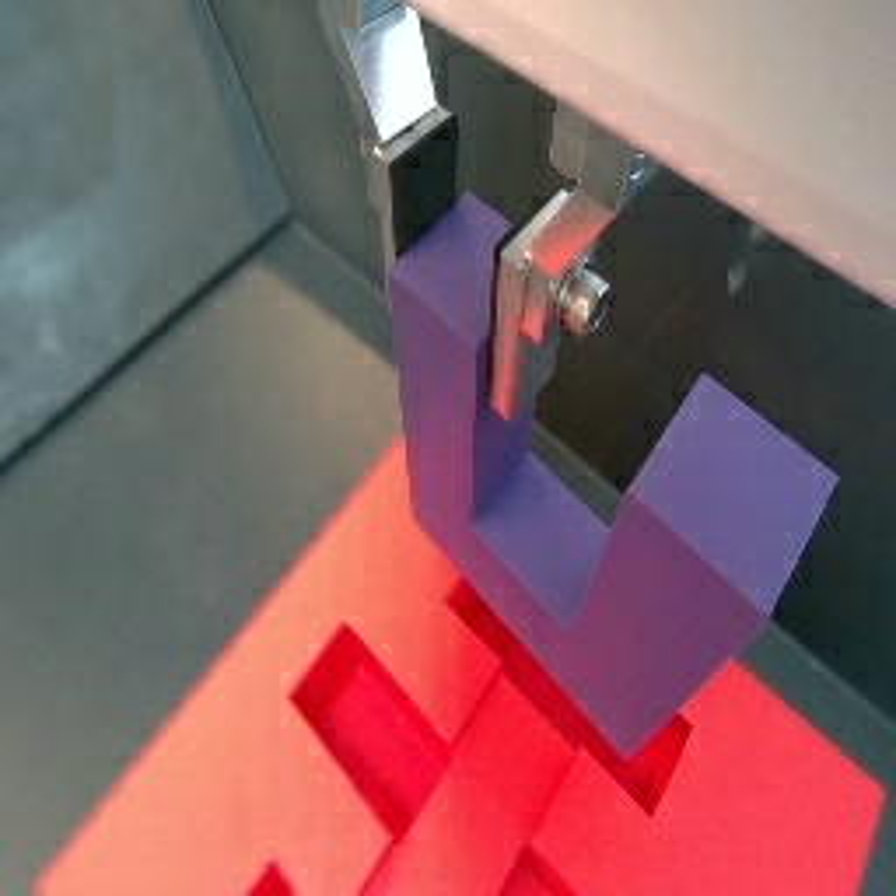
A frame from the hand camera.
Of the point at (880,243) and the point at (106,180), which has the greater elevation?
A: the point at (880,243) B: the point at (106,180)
A
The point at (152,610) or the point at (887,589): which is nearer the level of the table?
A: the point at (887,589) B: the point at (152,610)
B
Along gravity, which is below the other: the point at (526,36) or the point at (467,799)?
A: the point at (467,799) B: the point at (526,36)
A
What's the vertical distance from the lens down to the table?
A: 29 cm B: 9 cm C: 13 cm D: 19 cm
A
